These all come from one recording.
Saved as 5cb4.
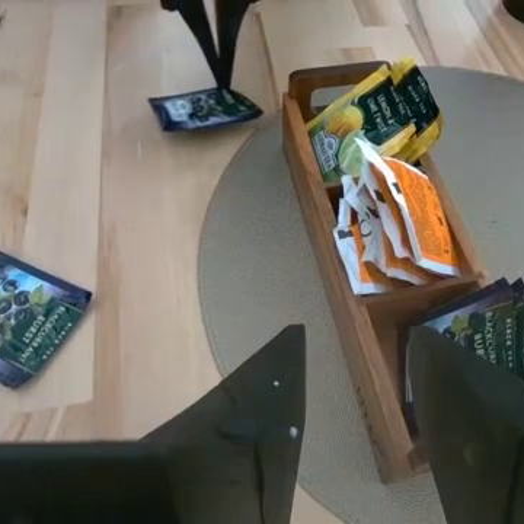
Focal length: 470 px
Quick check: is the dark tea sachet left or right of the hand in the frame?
Left.

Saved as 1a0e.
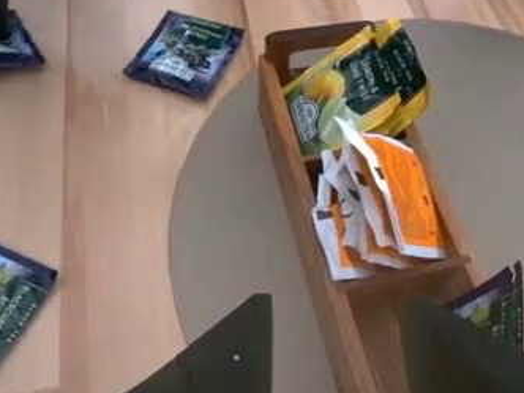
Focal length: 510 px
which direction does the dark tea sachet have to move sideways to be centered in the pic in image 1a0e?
Left.

